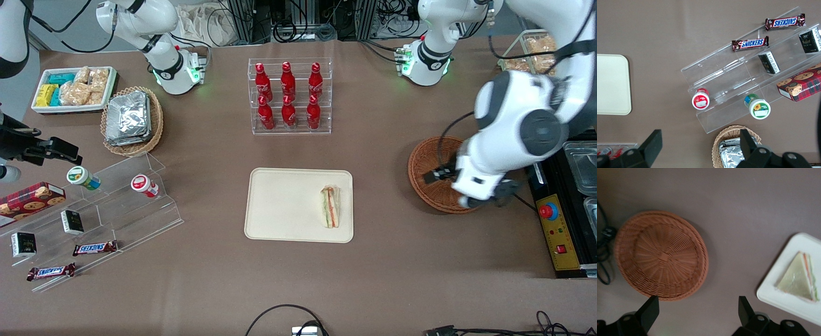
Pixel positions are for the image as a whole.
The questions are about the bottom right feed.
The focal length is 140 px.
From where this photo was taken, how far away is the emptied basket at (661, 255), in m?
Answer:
Around 0.452 meters.
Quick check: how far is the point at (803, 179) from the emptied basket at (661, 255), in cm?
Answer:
They're about 47.7 centimeters apart.
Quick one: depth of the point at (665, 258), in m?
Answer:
Maybe 0.454 meters.
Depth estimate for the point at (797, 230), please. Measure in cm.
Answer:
Roughly 41.9 centimeters.
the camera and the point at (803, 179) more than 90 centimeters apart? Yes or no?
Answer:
No.
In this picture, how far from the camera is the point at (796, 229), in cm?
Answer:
41.9 centimeters, roughly.
